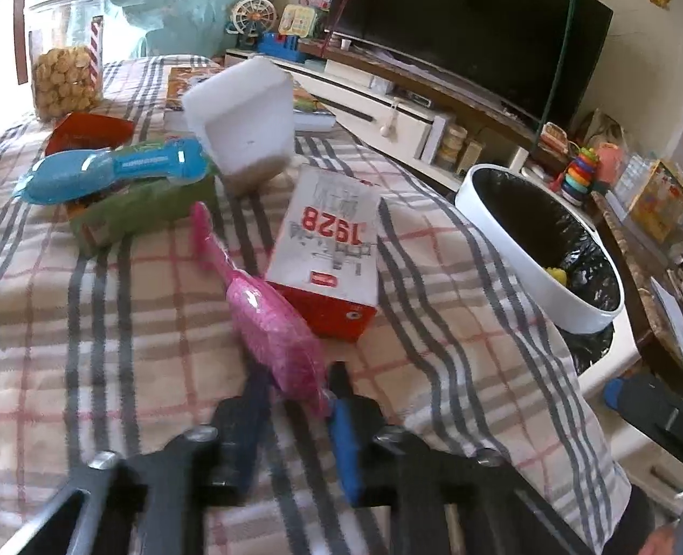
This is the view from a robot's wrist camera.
Determine the distance from point [314, 372] to point [336, 46].
[1] 40.8 in [2] 99.5 in [3] 63.7 in [4] 26.1 in
Answer: 3
Measure how far point [80, 138] and point [542, 276] are from each other.
[1] 8.9 in [2] 12.5 in [3] 24.7 in [4] 17.6 in
Answer: 2
Work out whether point [542, 276] or point [80, 138] is the more distant one.
[1] point [80, 138] [2] point [542, 276]
Answer: 2
Distance of point [336, 46] from the lens?
[1] 88.9 in [2] 50.7 in
Answer: 2
What distance separates point [151, 278] from point [285, 75]?
[1] 4.6 in [2] 1.3 in [3] 2.4 in
Answer: 1
in the picture how much farther away point [522, 393] is than point [314, 372]
[1] 1.8 in [2] 3.8 in [3] 2.6 in
Answer: 1
